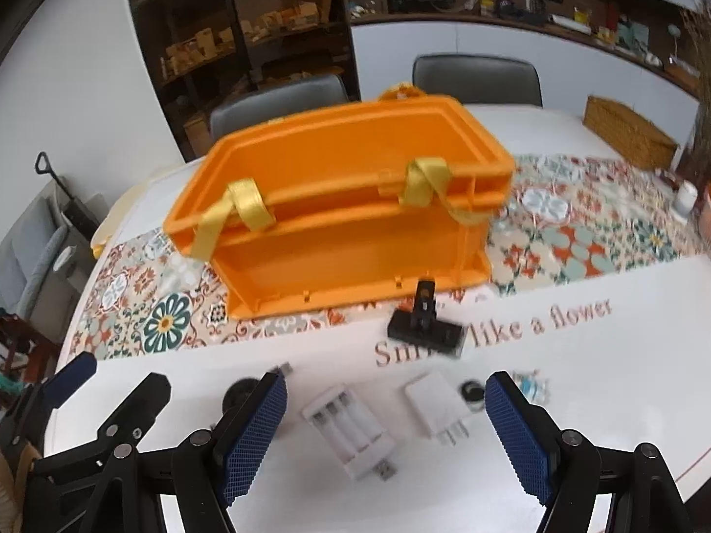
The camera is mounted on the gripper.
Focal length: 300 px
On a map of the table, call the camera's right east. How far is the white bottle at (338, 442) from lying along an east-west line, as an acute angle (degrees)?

54

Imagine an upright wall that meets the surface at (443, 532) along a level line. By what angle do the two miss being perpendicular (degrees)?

0

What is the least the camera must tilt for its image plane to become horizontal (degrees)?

43

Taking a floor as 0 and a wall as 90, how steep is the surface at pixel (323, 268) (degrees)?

89

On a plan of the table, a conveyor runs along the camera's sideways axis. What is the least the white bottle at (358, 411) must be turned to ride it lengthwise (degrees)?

56

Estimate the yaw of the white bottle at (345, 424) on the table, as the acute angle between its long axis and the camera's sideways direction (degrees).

55

